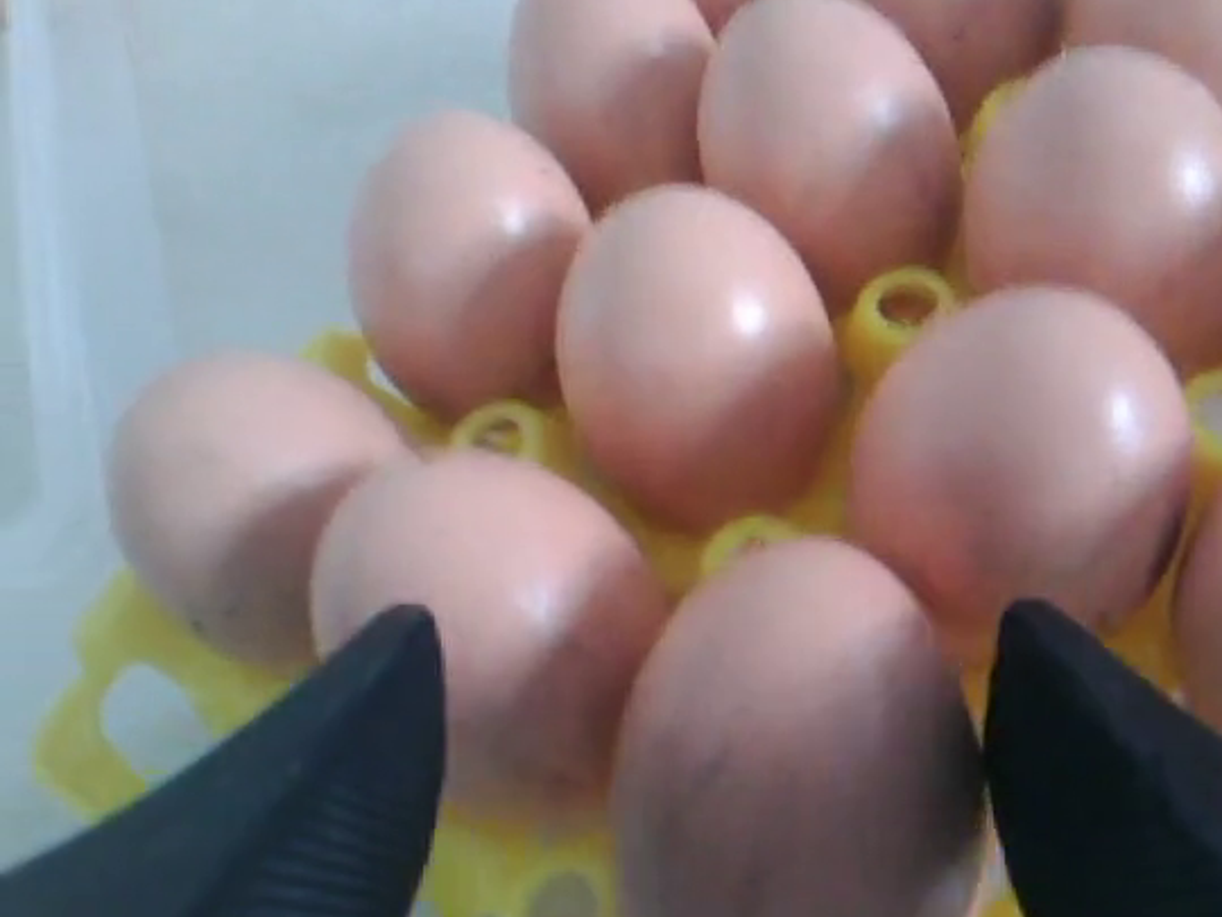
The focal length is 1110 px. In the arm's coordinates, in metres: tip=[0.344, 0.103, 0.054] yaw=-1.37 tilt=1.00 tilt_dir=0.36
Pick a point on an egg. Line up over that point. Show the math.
Egg: at (793, 793)
Where the gripper would land: (715, 677)
Error right in the image ~ 0.009 m
Error up in the image ~ -0.014 m
Image right, in the arm's axes = (cos(yaw), sin(yaw)) = (cos(-1.37), sin(-1.37)) = (0.199, -0.980)
Image up, in the arm's axes = (-sin(yaw), cos(yaw)) = (0.980, 0.199)
Move = error right * image right + error up * image up = 0.009 * (0.199, -0.980) + (-0.014) * (0.980, 0.199) = (-0.012, -0.012) m
Target = tip + move = (0.344, 0.103) + (-0.012, -0.012) = (0.332, 0.091) m
Distance to move = sqrt((-0.012)**2 + (-0.012)**2) = 0.017 m
Lined up before the move (within 0.02 m)? 0.017 < 0.02, so yes
